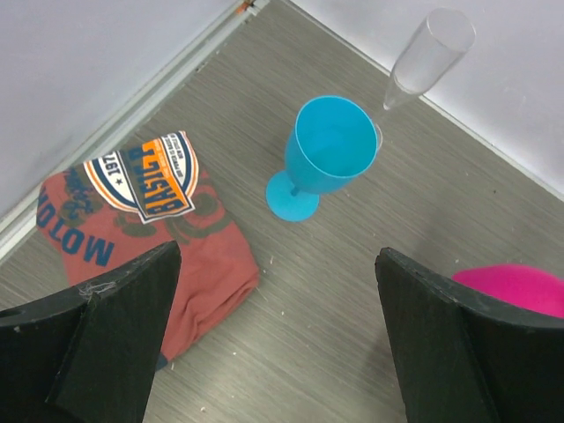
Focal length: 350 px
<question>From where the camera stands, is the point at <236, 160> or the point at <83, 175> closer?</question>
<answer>the point at <83, 175></answer>
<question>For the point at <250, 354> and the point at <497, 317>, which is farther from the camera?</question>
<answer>the point at <250, 354></answer>
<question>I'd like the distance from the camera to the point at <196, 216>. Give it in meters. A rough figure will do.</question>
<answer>0.40m</answer>
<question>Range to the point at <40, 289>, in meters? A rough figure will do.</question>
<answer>0.38m</answer>
